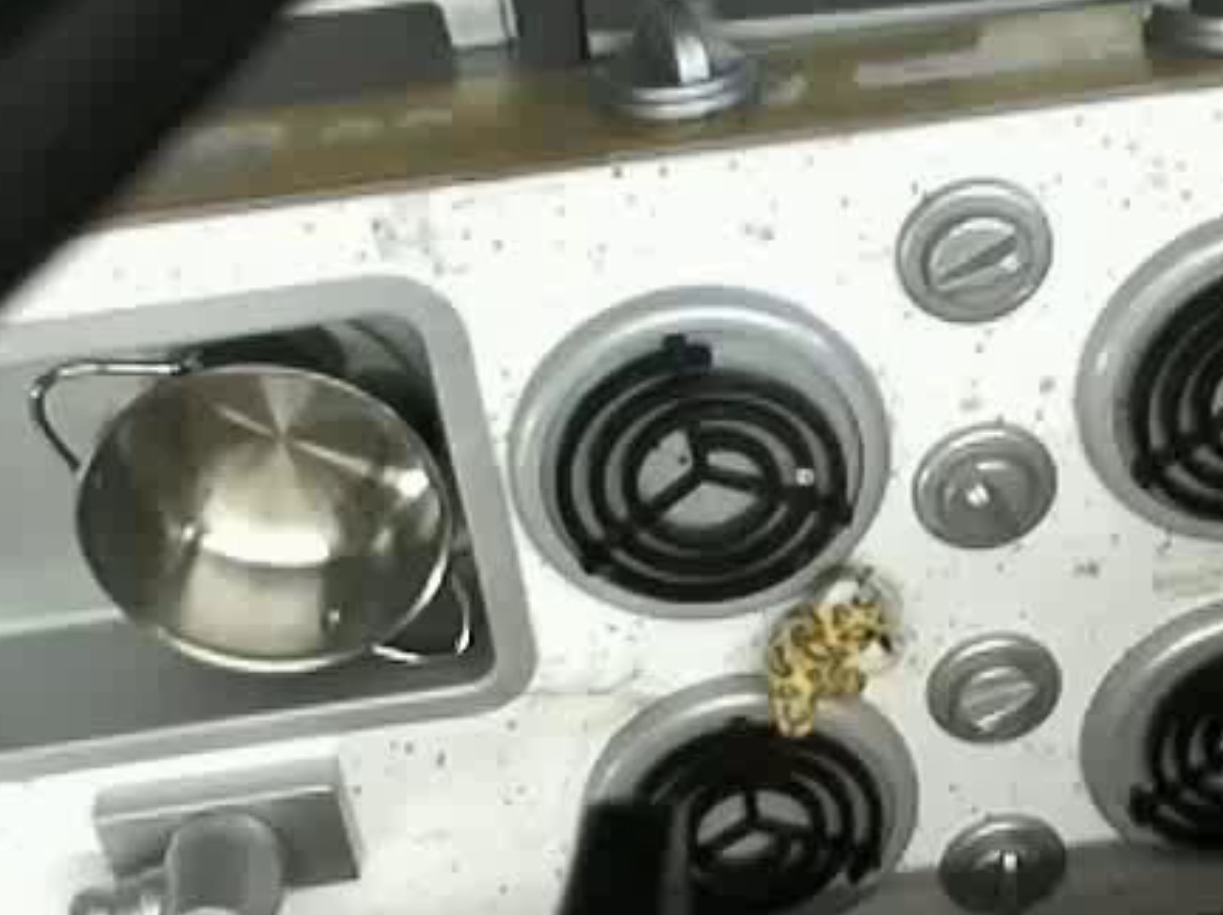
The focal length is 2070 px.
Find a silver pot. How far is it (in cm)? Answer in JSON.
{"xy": [258, 478], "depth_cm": 72.3}
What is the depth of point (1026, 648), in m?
0.785
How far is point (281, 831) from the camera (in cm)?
79.9
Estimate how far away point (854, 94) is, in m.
0.671
